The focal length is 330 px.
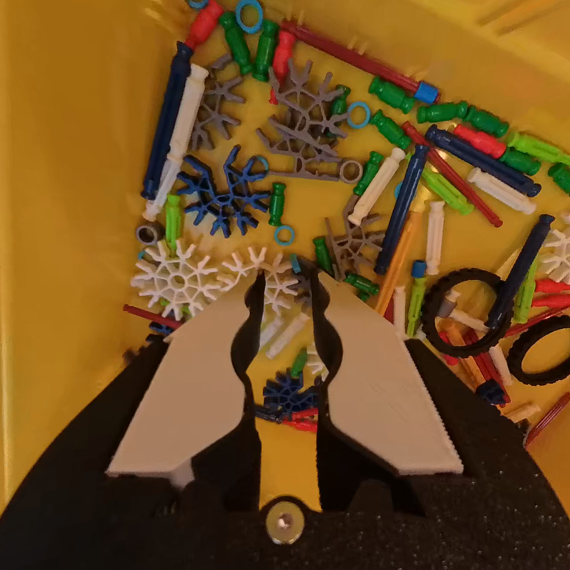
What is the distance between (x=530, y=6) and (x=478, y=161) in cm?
7.1

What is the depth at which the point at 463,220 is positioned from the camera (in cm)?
15.2

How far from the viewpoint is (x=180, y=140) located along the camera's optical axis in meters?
0.131

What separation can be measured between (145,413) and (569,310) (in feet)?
0.674

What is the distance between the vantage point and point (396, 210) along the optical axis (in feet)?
0.465

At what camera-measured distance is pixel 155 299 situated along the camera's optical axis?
160 mm

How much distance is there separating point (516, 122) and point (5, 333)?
181mm

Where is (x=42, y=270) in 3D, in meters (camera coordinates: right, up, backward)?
(-0.066, 0.003, -0.094)

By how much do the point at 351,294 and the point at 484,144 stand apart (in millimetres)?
82

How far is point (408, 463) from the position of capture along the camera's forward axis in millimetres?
61

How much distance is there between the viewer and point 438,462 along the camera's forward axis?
0.202 ft

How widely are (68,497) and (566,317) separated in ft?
0.695

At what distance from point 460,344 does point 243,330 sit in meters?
0.127

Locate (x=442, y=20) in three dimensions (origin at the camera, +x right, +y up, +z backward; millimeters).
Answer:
(39, 65, -88)

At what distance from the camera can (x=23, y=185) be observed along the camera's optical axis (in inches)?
3.10

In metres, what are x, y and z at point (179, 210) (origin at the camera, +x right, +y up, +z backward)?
(-0.045, 0.031, -0.147)

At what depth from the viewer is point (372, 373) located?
0.083 metres

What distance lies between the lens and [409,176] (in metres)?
0.136

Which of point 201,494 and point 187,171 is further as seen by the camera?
point 187,171
